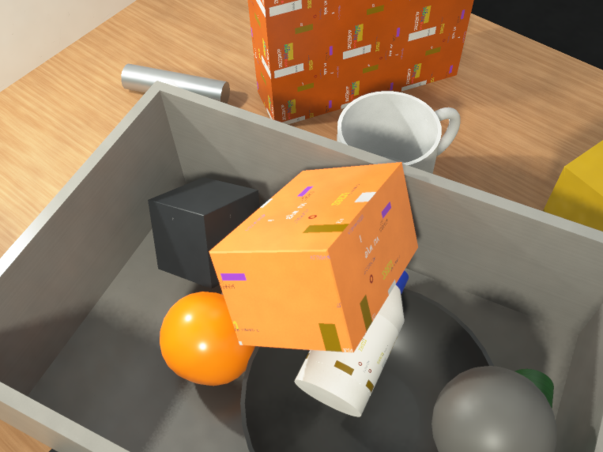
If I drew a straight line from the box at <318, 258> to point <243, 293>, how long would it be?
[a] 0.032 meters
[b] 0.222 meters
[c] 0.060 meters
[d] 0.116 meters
[c] 0.060 meters
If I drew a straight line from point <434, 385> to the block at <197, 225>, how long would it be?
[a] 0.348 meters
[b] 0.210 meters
[b] 0.210 meters
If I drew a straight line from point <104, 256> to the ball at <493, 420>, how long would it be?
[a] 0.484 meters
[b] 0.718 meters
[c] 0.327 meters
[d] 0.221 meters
[c] 0.327 meters
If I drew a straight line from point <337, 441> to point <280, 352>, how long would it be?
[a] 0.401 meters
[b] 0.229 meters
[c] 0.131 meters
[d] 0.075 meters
[d] 0.075 meters
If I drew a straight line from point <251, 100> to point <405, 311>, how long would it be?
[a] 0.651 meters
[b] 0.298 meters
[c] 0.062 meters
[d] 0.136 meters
[b] 0.298 meters
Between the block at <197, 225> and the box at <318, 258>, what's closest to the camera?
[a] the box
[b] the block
[a] the box
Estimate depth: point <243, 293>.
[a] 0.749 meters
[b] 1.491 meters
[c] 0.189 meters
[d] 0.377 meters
[d] 0.377 meters
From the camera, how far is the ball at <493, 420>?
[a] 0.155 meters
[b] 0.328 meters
[b] 0.328 meters
